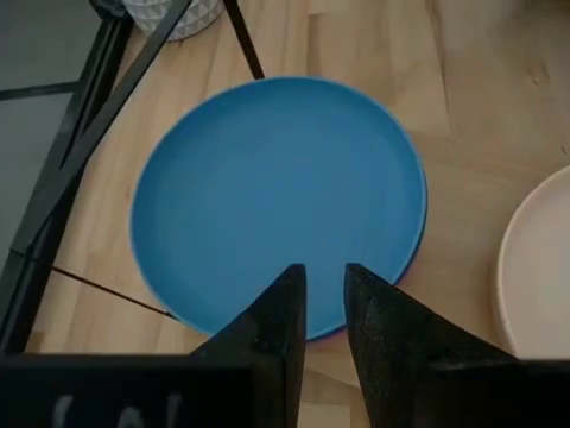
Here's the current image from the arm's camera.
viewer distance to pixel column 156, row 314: 32.7 centimetres
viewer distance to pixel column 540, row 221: 22.2 centimetres
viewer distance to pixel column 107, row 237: 37.3 centimetres
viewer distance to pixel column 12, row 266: 36.0 centimetres
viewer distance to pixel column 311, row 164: 26.1 centimetres
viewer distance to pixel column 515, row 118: 32.4 centimetres
